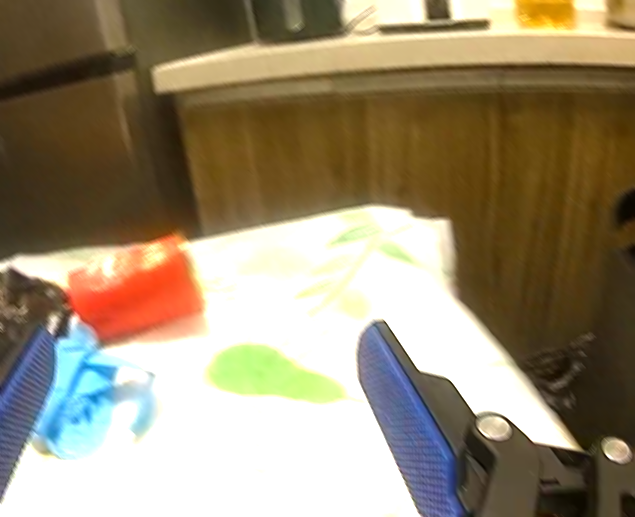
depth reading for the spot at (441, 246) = 507 mm
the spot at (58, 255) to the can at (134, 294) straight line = 267 mm
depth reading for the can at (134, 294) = 289 mm
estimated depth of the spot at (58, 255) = 487 mm
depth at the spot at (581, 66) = 676 mm
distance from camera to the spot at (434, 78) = 753 mm
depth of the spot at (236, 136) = 890 mm
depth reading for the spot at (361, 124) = 823 mm
